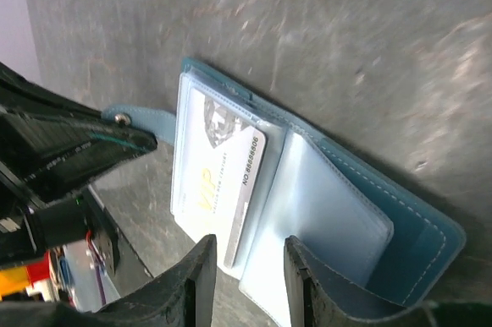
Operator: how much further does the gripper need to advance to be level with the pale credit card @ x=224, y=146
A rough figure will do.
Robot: 4 cm
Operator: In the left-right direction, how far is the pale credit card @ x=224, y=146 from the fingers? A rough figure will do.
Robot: Left by 1 cm
